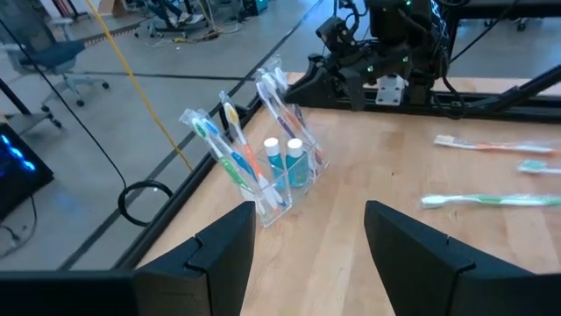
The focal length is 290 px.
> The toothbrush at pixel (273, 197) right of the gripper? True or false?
false
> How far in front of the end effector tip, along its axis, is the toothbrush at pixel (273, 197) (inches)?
12.0
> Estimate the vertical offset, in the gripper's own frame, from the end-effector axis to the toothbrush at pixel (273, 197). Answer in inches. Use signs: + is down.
6.0
